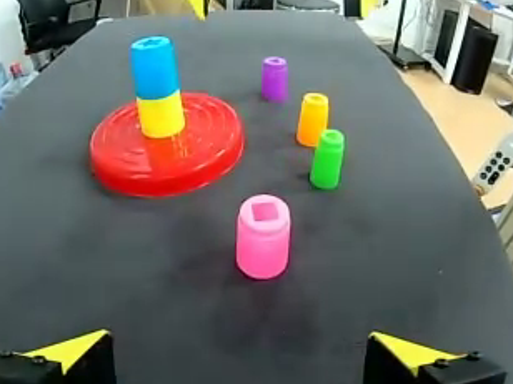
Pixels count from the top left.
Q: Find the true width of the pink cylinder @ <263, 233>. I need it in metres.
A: 0.039 metres
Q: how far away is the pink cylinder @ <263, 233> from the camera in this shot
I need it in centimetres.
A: 23.2 centimetres
